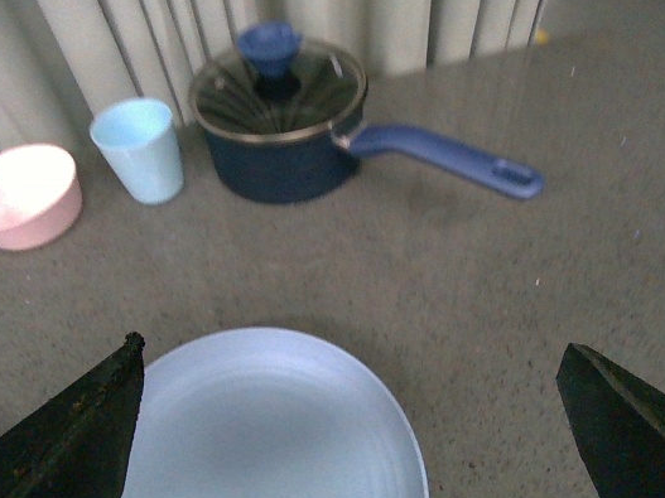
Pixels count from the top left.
[request] Report the depth value at the light blue plate at (269, 443). I need it in centimeters. Digits only.
[reply] 33.4
[request] Estimate the camera's range to the spot at pixel (152, 159). I need it in centimeters. Digits only.
[reply] 44.7
[request] Find the distance between the spot at pixel (80, 296) and the camera. I need it in centimeters. Digits only.
[reply] 42.3
[request] How much distance separates the camera from the spot at pixel (54, 53) (centimeters)? Digits only.
[reply] 49.6
